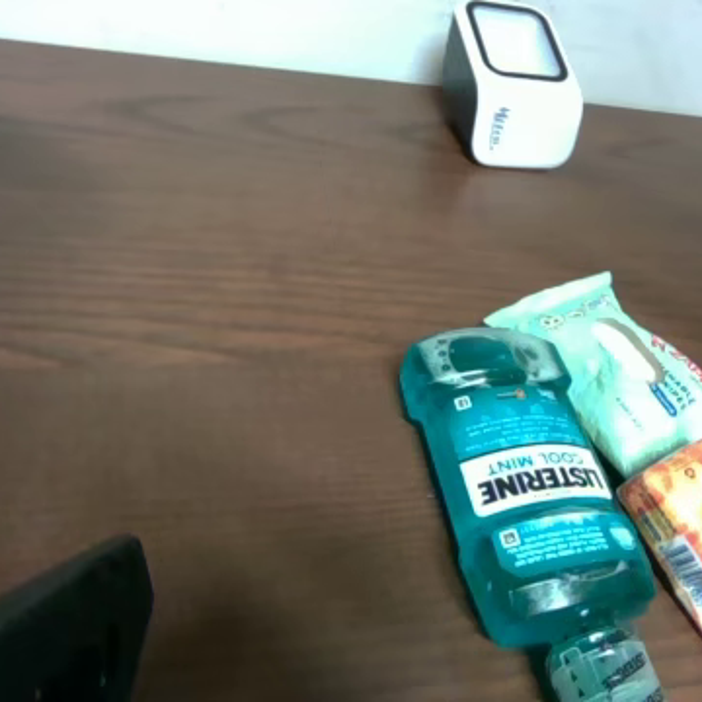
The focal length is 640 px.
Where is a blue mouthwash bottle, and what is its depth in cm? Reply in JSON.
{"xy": [552, 556], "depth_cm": 21.2}
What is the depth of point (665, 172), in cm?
55.4
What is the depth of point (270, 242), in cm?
36.4
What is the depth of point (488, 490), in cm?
23.2
